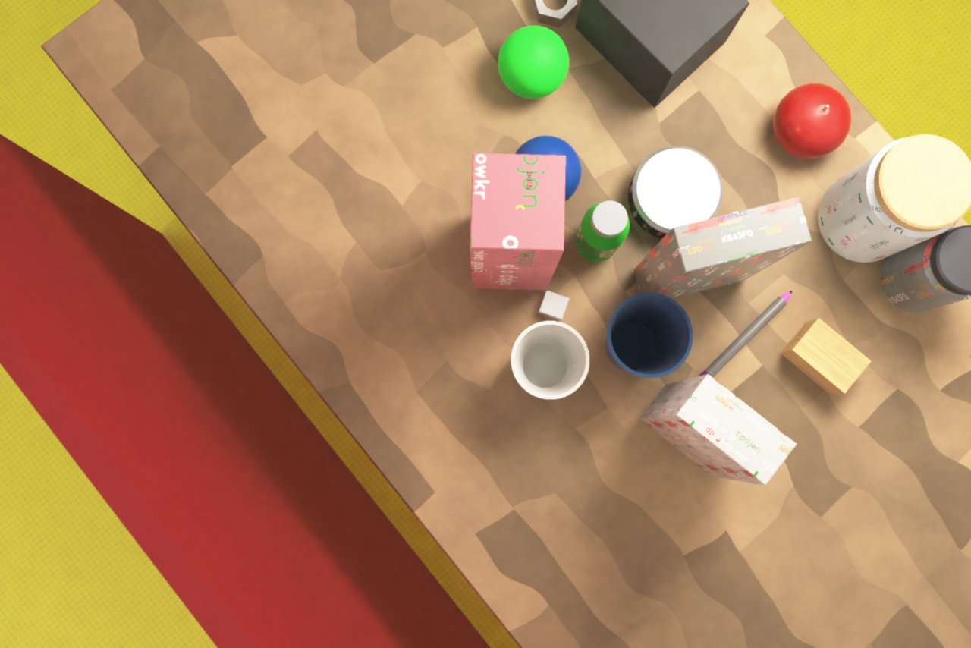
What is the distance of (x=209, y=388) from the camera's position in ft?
3.484

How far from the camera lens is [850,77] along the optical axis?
160.6 centimetres

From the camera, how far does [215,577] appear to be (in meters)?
0.655

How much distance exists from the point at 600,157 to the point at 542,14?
0.488ft

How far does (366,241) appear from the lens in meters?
0.932

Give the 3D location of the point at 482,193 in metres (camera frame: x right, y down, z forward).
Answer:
(-0.002, -0.098, 0.728)

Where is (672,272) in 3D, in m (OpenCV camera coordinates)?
(0.149, -0.041, 0.775)

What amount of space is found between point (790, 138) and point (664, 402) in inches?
10.93

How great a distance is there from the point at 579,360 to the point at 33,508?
1.066m

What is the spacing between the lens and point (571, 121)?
37.22 inches

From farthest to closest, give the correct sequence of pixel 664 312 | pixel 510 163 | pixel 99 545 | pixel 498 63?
1. pixel 99 545
2. pixel 498 63
3. pixel 664 312
4. pixel 510 163

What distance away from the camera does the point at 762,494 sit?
0.906 m

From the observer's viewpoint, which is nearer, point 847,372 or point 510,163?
point 510,163

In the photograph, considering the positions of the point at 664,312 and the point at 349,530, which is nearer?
the point at 664,312

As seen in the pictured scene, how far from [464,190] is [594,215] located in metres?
0.157

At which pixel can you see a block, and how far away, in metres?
[825,357], 0.884 metres

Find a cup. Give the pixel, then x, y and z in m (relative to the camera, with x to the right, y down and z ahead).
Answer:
[550, 360], at (0.061, 0.034, 0.915)

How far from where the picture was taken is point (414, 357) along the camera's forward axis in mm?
920

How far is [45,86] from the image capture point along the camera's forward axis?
1.601 m
